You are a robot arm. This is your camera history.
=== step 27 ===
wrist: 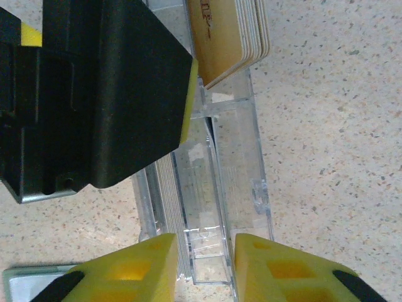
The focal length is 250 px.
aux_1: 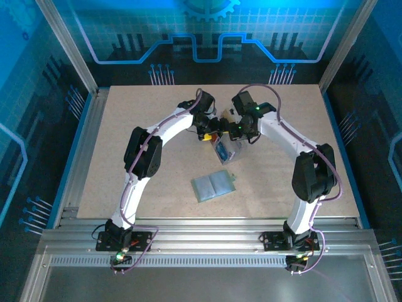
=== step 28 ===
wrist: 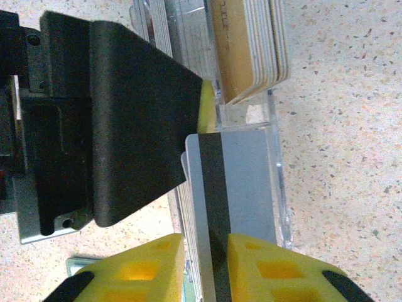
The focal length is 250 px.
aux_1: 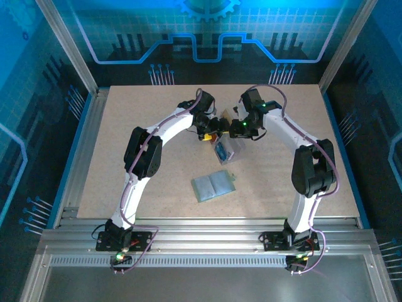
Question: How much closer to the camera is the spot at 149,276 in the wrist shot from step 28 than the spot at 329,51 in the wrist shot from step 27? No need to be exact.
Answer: 123 mm

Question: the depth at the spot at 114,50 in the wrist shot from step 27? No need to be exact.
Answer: 70 mm

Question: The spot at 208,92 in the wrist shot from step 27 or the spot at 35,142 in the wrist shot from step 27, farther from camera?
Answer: the spot at 208,92 in the wrist shot from step 27

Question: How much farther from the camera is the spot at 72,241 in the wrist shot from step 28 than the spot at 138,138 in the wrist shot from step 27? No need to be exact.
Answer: 191 mm

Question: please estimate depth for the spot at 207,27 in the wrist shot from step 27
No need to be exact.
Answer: 112 mm

